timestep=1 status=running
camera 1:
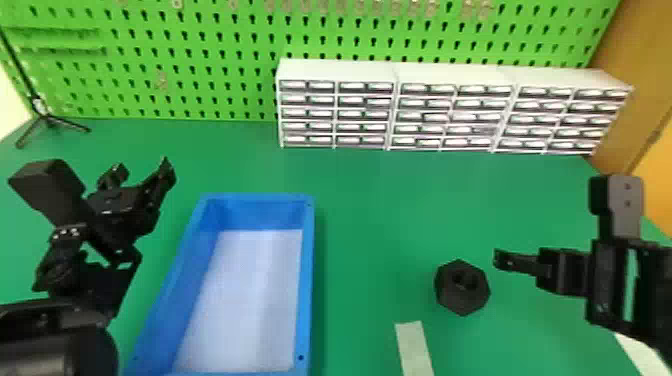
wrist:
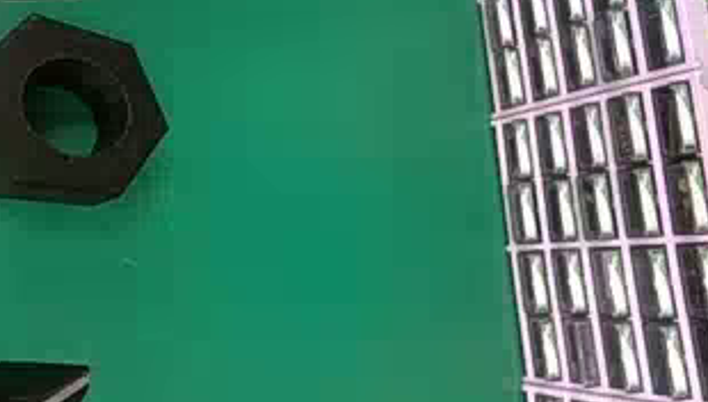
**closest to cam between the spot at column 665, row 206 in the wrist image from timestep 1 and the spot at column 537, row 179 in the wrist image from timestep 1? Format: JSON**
{"value": "spot at column 665, row 206 in the wrist image from timestep 1"}

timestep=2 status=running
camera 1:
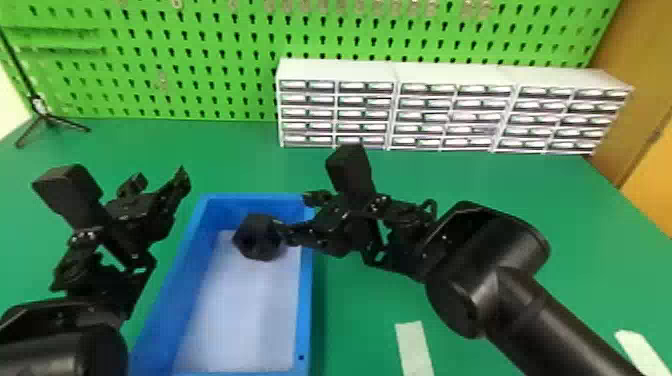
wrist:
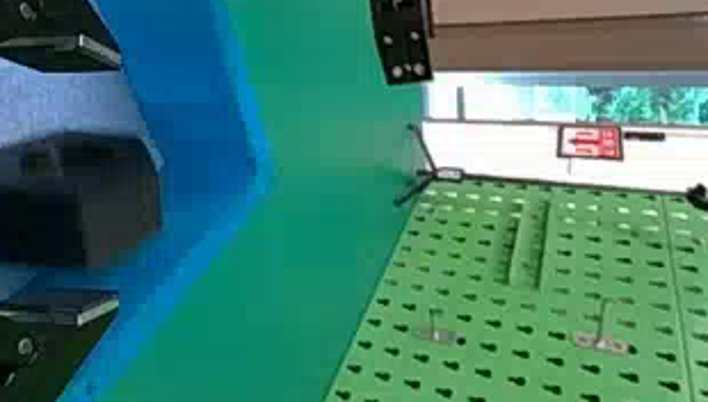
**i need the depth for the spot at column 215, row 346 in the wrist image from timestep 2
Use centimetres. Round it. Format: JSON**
{"value_cm": 52}

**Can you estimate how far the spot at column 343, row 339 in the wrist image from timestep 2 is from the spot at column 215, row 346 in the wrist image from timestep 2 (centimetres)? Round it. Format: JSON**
{"value_cm": 35}

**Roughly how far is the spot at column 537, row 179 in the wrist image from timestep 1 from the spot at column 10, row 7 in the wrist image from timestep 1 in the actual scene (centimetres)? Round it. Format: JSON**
{"value_cm": 54}

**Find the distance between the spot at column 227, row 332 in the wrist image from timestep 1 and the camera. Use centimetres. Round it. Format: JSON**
{"value_cm": 34}

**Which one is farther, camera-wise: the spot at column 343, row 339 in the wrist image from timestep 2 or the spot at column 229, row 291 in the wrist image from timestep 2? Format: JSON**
{"value": "spot at column 343, row 339 in the wrist image from timestep 2"}

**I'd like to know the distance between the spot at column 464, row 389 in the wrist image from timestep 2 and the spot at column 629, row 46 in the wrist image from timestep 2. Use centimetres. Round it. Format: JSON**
{"value_cm": 197}

